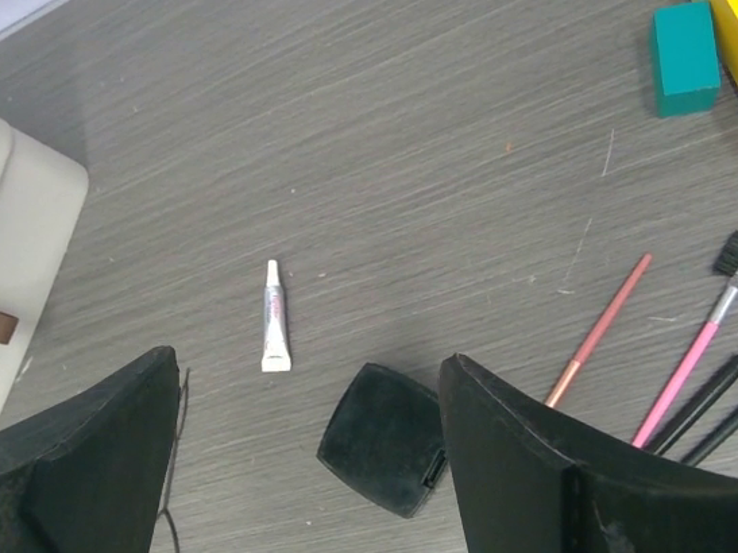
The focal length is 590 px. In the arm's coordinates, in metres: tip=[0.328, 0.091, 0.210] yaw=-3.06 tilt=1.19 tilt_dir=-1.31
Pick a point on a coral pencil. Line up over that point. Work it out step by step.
Coral pencil: pixel (597, 332)
Spot straight below the gripper: (453, 417)
Error right in the picture ≈ 0.077 m
Error up in the picture ≈ 0.040 m
Picture right, in the arm's axes = (cos(yaw), sin(yaw)) = (cos(-3.06), sin(-3.06)) = (-0.997, -0.082)
Picture up, in the arm's axes = (-sin(yaw), cos(yaw)) = (0.082, -0.997)
Move = error right × picture right + error up × picture up = 0.077 × (-0.997, -0.082) + 0.040 × (0.082, -0.997) = (-0.073, -0.046) m
Target = tip + move = (0.328, 0.091) + (-0.073, -0.046) = (0.255, 0.045) m
Distance to move = √((-0.073)² + (-0.046)²) = 0.086 m
Lined up already (within 0.02 m)? 0.086 ≥ 0.02, so no
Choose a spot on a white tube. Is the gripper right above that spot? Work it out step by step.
White tube: pixel (275, 352)
Spot straight below the gripper: (453, 417)
Error right in the picture ≈ -0.107 m
Error up in the picture ≈ 0.042 m
Picture right, in the arm's axes = (cos(yaw), sin(yaw)) = (cos(-3.06), sin(-3.06)) = (-0.997, -0.082)
Picture up, in the arm's axes = (-sin(yaw), cos(yaw)) = (0.082, -0.997)
Move = error right × picture right + error up × picture up = -0.107 × (-0.997, -0.082) + 0.042 × (0.082, -0.997) = (0.110, -0.033) m
Target = tip + move = (0.328, 0.091) + (0.110, -0.033) = (0.438, 0.058) m
Distance to move = √(0.110² + (-0.033)²) = 0.115 m
Lined up (within 0.02 m)? 0.115 ≥ 0.02, so no
